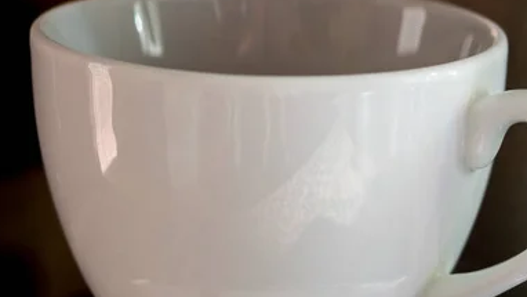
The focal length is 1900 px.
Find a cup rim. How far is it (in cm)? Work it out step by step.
Position in the image: (275, 79)
Opposite edges: (31, 29), (506, 46)
Size in pixels = sqrt((506 - 31)**2 + (46 - 29)**2) = 475 px
Real size ~ 8.5 cm
Depth = focal length * real size / size in pixels = 1900 * 8.5 / 475 = 34.0 cm
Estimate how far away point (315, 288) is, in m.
0.33
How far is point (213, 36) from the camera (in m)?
0.39
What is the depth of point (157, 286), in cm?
33.5
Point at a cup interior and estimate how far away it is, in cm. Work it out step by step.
Position in the image: (268, 31)
Opposite edges: (36, 22), (500, 35)
Size in pixels = sqrt((500 - 36)**2 + (35 - 22)**2) = 464 px
Real size ~ 9.3 cm
Depth = focal length * real size / size in pixels = 1900 * 9.3 / 464 = 38.1 cm
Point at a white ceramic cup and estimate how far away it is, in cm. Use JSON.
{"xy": [283, 176], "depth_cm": 31.7}
